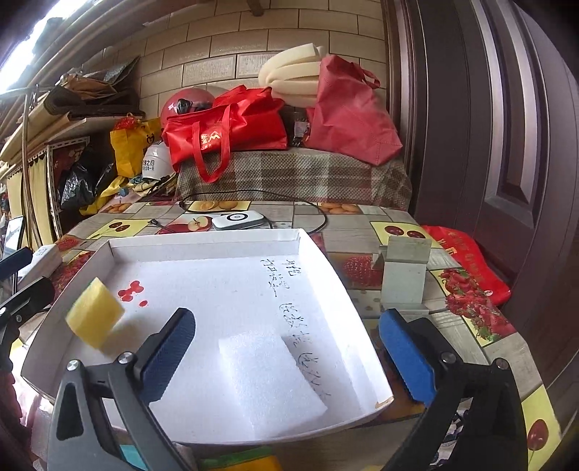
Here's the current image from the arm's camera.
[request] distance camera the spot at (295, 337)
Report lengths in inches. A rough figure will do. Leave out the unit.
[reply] 7
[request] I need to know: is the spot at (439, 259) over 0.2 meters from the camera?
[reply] Yes
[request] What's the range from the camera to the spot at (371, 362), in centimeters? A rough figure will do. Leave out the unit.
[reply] 13
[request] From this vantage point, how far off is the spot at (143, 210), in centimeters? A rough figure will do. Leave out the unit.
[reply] 50
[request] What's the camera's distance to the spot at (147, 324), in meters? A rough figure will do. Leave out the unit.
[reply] 0.18
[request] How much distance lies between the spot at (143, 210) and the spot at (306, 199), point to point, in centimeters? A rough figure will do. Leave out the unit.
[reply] 46
